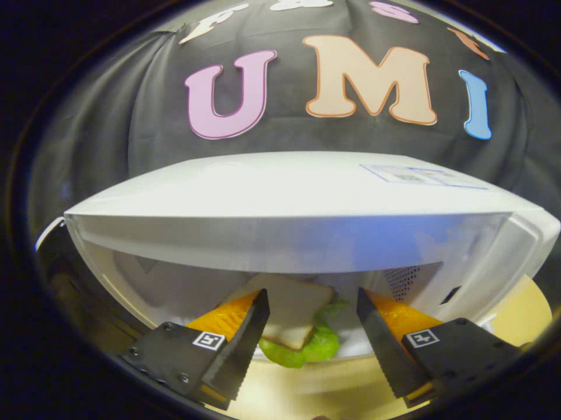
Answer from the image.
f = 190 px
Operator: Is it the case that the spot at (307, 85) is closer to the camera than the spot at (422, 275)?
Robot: nope
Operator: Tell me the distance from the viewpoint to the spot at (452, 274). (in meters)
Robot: about 0.066 m
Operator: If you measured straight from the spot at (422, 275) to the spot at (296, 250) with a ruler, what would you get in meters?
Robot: about 0.084 m
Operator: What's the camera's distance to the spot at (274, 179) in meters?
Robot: about 0.106 m
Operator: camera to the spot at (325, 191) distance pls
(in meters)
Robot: about 0.078 m
